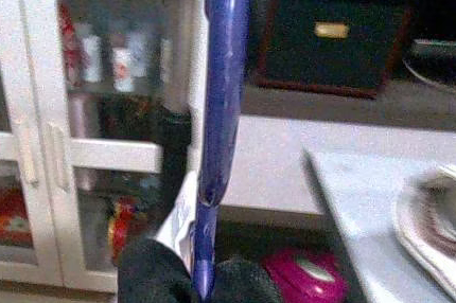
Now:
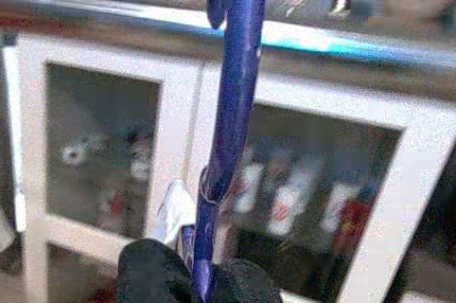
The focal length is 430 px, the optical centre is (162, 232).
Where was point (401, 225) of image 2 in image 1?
hidden
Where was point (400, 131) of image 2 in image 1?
out of view
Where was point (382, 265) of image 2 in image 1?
hidden
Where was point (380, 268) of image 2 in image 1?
hidden
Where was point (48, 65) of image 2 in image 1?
out of view
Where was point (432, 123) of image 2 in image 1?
out of view
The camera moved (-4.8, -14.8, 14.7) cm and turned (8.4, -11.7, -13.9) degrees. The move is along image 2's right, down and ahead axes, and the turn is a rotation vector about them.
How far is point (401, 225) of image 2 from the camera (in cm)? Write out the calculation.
In image 1: hidden, so can't triangulate
Estimated depth ~ 64.7 cm
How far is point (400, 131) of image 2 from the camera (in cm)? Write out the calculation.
In image 1: out of view, so can't triangulate
Estimated depth ~ 57.9 cm
